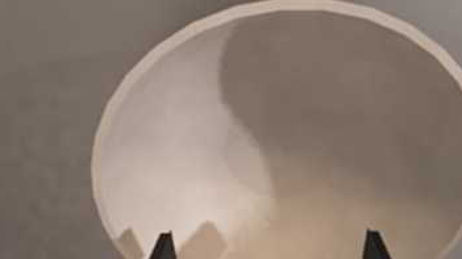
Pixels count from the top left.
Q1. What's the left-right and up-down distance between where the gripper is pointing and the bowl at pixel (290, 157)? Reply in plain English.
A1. Move 0.011 meters to the right and 0.012 meters up.

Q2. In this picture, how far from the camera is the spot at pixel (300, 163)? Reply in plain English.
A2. That's 0.173 meters.

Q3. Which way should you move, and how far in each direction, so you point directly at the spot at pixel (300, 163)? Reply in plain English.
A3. Approximately 0.016 meters to the right and 0.008 meters up.

